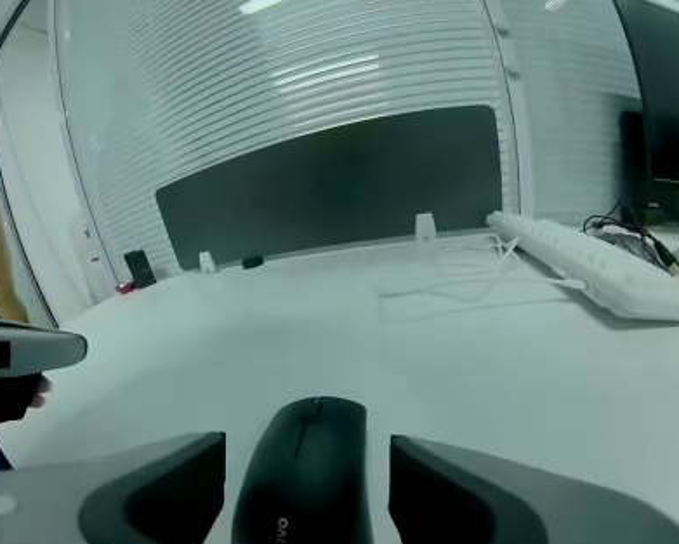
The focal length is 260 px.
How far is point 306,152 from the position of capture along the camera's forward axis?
1.675 ft

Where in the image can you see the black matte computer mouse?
(304,504)

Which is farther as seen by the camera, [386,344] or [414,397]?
[386,344]

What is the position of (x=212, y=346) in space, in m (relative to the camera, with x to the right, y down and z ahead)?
(-0.144, 0.083, 0.268)

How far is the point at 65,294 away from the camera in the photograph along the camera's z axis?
1351mm

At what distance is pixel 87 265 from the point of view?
1.513 metres

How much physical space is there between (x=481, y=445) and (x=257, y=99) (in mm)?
664

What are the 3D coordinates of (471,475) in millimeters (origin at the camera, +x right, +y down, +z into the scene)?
(41, 58, 60)

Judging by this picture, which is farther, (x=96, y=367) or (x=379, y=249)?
(x=379, y=249)

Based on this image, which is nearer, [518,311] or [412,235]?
[518,311]

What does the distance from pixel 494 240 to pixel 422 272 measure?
18.9 cm

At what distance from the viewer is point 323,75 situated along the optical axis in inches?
18.95

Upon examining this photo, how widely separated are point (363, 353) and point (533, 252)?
27.9 centimetres

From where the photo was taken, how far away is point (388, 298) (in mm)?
313

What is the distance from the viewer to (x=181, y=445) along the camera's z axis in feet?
0.230

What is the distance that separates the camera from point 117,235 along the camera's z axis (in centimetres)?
69.5

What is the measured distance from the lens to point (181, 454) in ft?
0.214

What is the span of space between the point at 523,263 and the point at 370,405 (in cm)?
31.8
